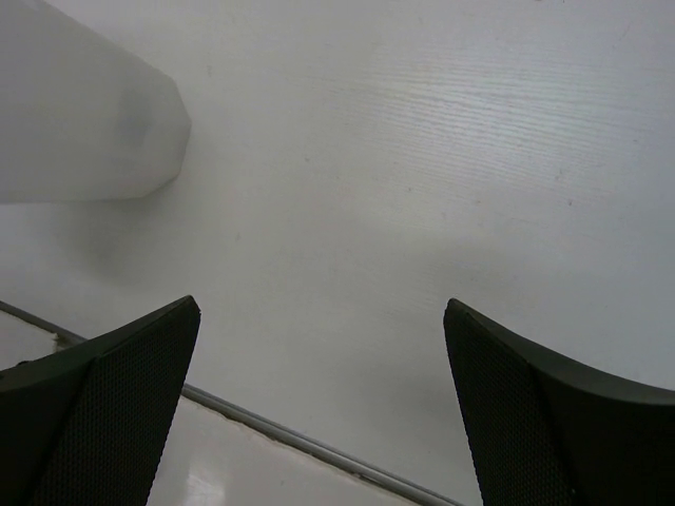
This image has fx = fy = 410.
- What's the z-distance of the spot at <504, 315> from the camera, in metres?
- The depth of the spot at <504, 315> is 0.385 metres.
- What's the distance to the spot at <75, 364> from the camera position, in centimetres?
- The depth of the spot at <75, 364> is 8.6 centimetres.
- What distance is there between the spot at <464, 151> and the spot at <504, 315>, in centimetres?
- The straight-line distance between the spot at <464, 151> and the spot at <504, 315> is 15.8 centimetres.
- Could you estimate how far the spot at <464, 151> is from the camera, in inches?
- From the lens, the spot at <464, 151> is about 15.1 inches away.
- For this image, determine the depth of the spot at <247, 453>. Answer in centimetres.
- Along the camera's viewing axis, the spot at <247, 453> is 49.7 centimetres out.
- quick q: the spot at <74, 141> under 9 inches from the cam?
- nope
